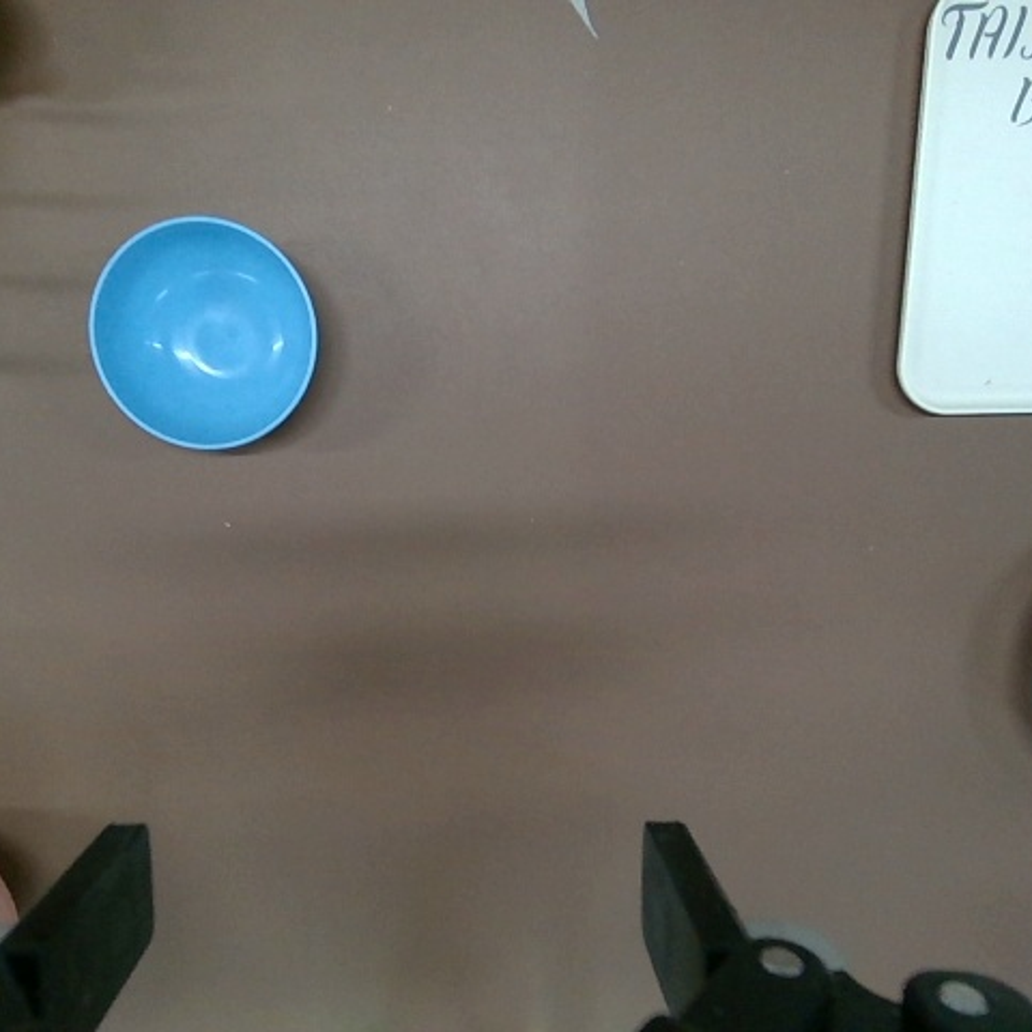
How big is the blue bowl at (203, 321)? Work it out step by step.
Physical size ≈ 13.4 cm
Opposite edges: (204, 218), (204, 448)
Apparent size = 448 - 218 = 230 px
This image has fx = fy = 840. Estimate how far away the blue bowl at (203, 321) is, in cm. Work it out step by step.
Distance = focal length · physical size / apparent size = 840 · 13.4 / 230 = 48.9 cm
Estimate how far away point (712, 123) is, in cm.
51.3
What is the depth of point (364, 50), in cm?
50.4
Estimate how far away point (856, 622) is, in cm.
57.8
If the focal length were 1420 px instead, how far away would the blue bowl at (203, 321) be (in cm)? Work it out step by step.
Distance = focal length · physical size / apparent size = 1420 · 13.4 / 230 = 82.7 cm
